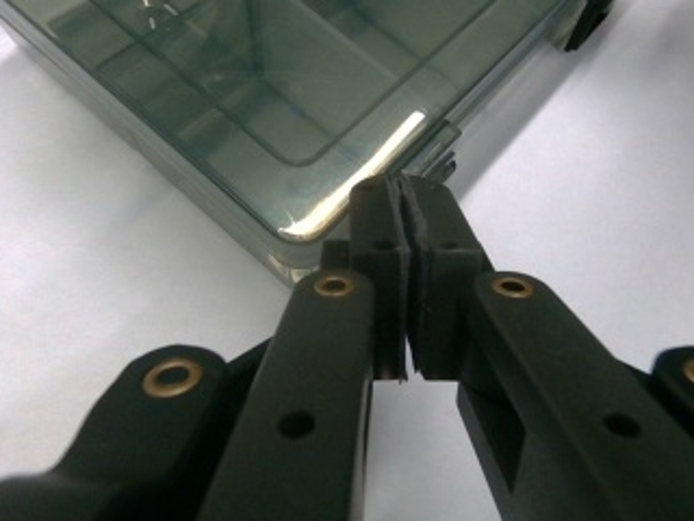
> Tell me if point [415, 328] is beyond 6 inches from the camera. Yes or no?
no
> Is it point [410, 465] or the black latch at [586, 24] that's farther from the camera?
black latch at [586, 24]
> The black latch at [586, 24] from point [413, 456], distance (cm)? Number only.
16.4
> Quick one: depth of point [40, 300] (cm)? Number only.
13.0
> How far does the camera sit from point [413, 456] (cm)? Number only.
12.4
